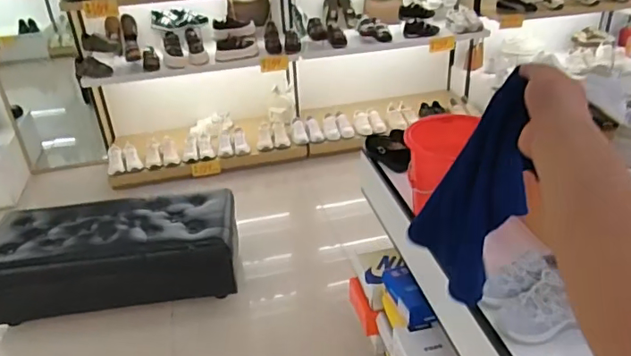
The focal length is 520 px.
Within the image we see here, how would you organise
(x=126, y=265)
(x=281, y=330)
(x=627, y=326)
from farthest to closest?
(x=281, y=330) > (x=126, y=265) > (x=627, y=326)

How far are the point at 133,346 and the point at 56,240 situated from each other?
1.794 ft

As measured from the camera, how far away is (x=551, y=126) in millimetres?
411

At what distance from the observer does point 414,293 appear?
5.190 ft

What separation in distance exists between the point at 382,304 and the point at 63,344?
1239 millimetres

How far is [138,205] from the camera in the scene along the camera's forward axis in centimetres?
231.3

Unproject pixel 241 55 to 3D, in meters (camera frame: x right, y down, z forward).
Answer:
(-0.413, -0.688, 2.885)

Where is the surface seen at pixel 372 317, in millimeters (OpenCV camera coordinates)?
(201, 491, 1820)

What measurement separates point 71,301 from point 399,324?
1303mm

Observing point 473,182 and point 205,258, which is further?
point 205,258

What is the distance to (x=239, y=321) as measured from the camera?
7.274 feet

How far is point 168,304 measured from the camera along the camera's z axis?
6.867 feet

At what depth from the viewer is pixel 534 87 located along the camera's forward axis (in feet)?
1.47

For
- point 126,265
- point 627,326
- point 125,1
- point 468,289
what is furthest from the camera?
point 125,1

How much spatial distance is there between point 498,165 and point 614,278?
0.23 m

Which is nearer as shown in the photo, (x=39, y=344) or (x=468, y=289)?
(x=468, y=289)

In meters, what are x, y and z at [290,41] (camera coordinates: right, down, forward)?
(-0.137, -0.761, 2.875)

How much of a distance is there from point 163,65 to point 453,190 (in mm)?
2446

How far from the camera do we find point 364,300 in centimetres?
185.1

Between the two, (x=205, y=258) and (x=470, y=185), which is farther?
(x=205, y=258)

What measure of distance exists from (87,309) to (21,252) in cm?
33.9

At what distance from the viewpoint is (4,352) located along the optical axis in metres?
1.99

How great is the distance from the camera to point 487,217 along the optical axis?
1.969 feet
